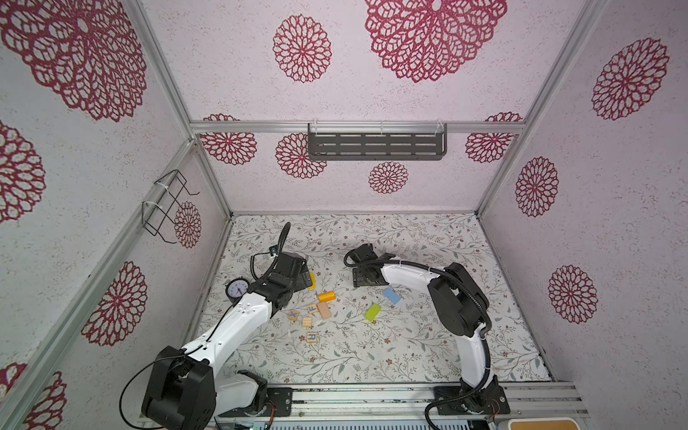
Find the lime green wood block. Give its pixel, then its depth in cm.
(370, 315), 92.0 cm
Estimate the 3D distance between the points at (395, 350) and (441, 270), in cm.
39.4
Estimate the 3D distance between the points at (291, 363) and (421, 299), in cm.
49.3
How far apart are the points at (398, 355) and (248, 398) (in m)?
0.454
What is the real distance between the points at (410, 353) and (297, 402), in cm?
36.8
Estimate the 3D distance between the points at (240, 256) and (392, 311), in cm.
63.6
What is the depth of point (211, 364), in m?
0.432
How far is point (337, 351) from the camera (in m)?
0.847
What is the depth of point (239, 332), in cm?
50.1
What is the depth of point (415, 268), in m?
0.635
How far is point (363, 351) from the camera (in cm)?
85.1
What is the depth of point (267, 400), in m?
0.750
